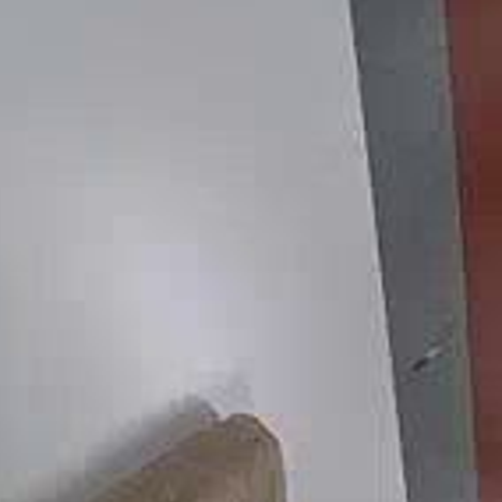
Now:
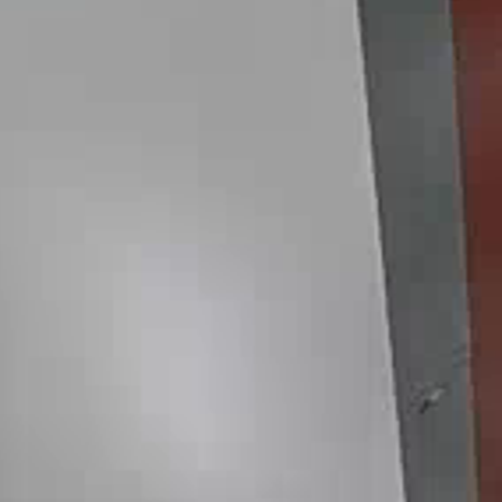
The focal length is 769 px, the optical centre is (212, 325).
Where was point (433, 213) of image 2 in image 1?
[425, 169]
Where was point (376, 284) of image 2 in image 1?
[365, 202]
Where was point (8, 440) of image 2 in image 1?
out of view
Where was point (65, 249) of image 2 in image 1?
[41, 147]
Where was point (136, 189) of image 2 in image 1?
[113, 88]
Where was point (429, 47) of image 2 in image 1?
out of view
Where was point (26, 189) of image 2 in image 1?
out of view
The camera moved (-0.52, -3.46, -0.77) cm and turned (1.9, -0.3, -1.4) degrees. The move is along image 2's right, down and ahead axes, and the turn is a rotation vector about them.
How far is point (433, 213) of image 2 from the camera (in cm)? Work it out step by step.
Same point in image 1: (425, 169)
Lens distortion: small
Without the rotation = (425, 169) rotated by (-1.9, 0.3, 1.4) degrees = (431, 200)
Parallax in y = 200 - 213 = -13 px
Pixels from centre = 200 - 325 = -125 px
Depth = (focal length × move down - pixels from centre × move ahead) / parallax = (769 × (-3.46) - (-125) × (-0.77)) / (-13) = (-2660.74 - 96.25) / (-13) = -2756.99 / (-13) = 212.1 cm
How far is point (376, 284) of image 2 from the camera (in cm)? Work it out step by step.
Same point in image 1: (365, 202)
Lens distortion: small
Without the rotation = (365, 202) rotated by (-1.9, 0.3, 1.4) degrees = (371, 232)
Parallax in y = 232 - 284 = -52 px
Pixels from centre = 232 - 325 = -93 px
Depth = (focal length × move down - pixels from centre × move ahead) / parallax = (769 × (-3.46) - (-93) × (-0.77)) / (-52) = (-2660.74 - 71.61) / (-52) = -2732.35 / (-52) = 52.5 cm
